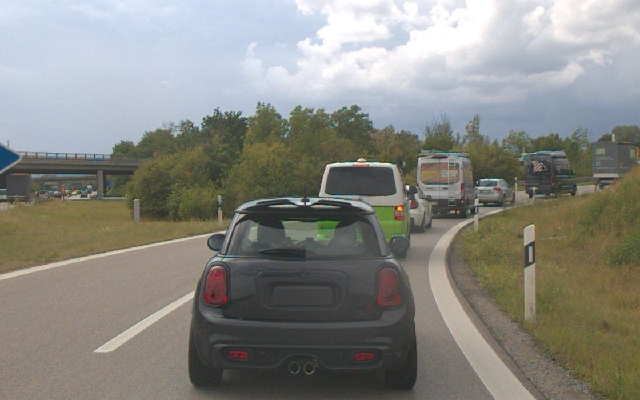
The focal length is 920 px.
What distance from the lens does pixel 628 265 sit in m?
17.9

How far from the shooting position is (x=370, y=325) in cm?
657

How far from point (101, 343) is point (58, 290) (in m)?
4.55

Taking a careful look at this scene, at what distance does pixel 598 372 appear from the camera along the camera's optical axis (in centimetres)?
775

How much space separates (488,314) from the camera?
1152 cm

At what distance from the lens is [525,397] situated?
22.3 feet

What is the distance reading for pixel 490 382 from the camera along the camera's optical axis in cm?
735

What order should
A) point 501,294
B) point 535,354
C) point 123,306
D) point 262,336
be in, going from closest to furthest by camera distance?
point 262,336
point 535,354
point 123,306
point 501,294

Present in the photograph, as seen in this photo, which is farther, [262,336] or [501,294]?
[501,294]

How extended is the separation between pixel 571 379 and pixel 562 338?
4.84 feet

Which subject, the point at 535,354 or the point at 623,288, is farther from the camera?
the point at 623,288

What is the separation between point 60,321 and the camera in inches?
407

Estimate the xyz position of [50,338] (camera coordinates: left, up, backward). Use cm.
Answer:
(268, -131, -914)

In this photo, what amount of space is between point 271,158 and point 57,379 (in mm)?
50230

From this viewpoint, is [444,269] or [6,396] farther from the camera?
[444,269]

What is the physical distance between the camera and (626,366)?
304 inches

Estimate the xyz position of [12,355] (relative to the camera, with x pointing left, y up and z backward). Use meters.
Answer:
(2.79, -1.34, -8.33)

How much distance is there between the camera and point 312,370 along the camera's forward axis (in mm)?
7545

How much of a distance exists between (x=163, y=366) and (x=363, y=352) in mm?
2137

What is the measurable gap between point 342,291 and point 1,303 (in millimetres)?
6716

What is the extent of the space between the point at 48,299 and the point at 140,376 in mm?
5264

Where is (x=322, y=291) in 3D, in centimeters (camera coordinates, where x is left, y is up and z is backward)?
(-2, -62, -659)

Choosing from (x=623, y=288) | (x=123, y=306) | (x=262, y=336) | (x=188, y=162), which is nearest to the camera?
(x=262, y=336)
